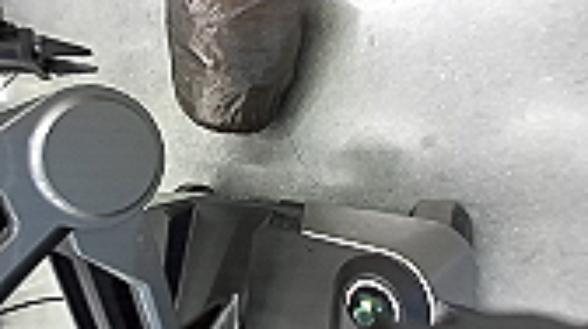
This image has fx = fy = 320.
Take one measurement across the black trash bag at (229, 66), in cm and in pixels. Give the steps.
Actual span ≈ 23.0 cm
Edges: (173, 66), (292, 66)
Span in the image = 292 - 173 = 119 px
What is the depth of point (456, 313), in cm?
11.6
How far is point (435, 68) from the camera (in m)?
0.534
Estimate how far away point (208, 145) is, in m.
0.864
